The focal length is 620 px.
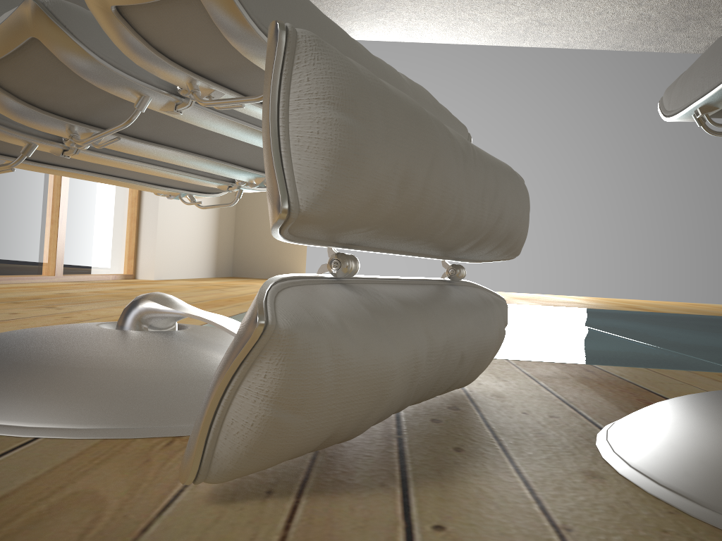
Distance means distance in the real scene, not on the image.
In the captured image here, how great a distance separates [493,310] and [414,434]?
24 cm

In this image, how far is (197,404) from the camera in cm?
58

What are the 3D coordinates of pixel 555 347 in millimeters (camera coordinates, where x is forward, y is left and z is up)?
(1408, -439, -216)

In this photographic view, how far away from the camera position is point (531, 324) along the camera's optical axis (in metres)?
2.07

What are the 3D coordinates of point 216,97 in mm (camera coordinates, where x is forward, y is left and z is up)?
(568, 132, 140)

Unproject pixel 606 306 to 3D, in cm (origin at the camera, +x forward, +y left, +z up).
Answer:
(405, -159, -35)

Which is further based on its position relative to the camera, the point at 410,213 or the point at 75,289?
the point at 75,289

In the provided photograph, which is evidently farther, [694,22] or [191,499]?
[694,22]

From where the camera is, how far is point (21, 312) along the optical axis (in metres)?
1.54

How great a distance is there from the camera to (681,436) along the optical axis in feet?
1.66

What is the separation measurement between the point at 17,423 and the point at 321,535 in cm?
31

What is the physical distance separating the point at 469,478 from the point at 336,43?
38cm

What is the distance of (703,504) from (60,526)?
408 millimetres

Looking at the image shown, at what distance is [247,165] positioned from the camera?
2.73 feet

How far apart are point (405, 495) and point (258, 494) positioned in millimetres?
100

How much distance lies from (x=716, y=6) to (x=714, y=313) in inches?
109

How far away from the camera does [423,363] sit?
0.55m

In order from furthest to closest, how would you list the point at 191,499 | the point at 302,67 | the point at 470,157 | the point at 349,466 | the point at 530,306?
the point at 530,306, the point at 470,157, the point at 349,466, the point at 191,499, the point at 302,67

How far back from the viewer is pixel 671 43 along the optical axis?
592 cm

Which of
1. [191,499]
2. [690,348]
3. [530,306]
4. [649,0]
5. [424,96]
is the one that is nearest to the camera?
[191,499]

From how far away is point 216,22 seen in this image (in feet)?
1.44

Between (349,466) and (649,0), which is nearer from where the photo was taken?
(349,466)

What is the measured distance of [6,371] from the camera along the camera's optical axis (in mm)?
588
